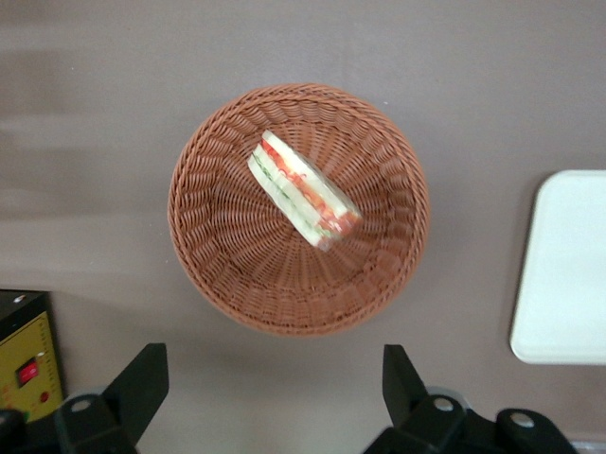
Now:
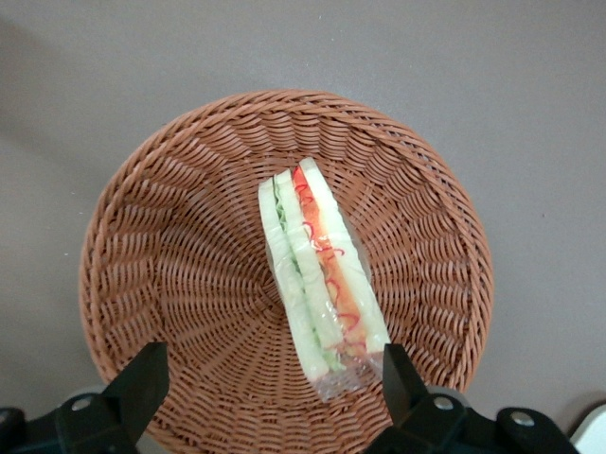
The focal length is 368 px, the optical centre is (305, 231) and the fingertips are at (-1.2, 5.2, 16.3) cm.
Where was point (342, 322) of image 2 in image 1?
[318, 210]
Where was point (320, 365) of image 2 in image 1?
[316, 236]
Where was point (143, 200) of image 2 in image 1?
[189, 206]
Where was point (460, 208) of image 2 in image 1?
[366, 112]
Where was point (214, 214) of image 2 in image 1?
[232, 193]
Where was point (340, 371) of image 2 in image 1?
[327, 233]
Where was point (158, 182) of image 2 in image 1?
[192, 191]
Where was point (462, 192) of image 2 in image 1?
[362, 102]
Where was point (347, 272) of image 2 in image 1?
[310, 184]
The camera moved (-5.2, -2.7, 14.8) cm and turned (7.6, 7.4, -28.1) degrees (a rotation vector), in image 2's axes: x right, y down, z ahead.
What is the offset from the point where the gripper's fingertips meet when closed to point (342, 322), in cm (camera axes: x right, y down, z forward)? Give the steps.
Same point in image 1: (318, 210)
Lens distortion: small
With the camera's turn undone = (318, 210) rotated by (-7.6, -7.4, 28.1) degrees = (269, 254)
Parallax in x = 269 − 342 = -73 px
Pixels from centre = 269 − 305 = -36 px
Depth = (focal length × move right − pixels from centre × move ahead) / parallax = (368 × (-5.2) − (-36) × 14.8) / (-73) = (-1913.6 − (-532.8)) / (-73) = -1380.8 / (-73) = 18.9 cm
Right of the camera = (x − centre x) × depth / focal length = (342 − 305) × 18.9 / 368 = 1.9 cm
Down from the camera = (y − centre y) × depth / focal length = (322 − 231) × 18.9 / 368 = 4.7 cm
Offset = (right, down, depth) − fingertips = (1.9, 4.7, 18.9) − (-1.2, 5.2, 16.3) = (3.1, -0.5, 2.6) cm
Between the fingers? no
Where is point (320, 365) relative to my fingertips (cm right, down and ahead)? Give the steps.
Same point in image 1: (316, 236)
Lens distortion: small
With the camera's turn undone = (316, 236) rotated by (-7.6, -7.4, 28.1) degrees = (254, 277)
Parallax in y = 277 − 365 = -88 px
Pixels from centre = 277 − 231 = 46 px
Depth = (focal length × move down − pixels from centre × move ahead) / parallax = (368 × (-2.7) − 46 × 14.8) / (-88) = (-993.6 − 680.8) / (-88) = -1674.4 / (-88) = 19.0 cm
Right of the camera = (x − centre x) × depth / focal length = (320 − 305) × 19.0 / 368 = 0.8 cm
Down from the camera = (y − centre y) × depth / focal length = (365 − 231) × 19.0 / 368 = 6.9 cm
Offset = (right, down, depth) − fingertips = (0.8, 6.9, 19.0) − (-1.2, 5.2, 16.3) = (2.0, 1.7, 2.7) cm
Between the fingers? no
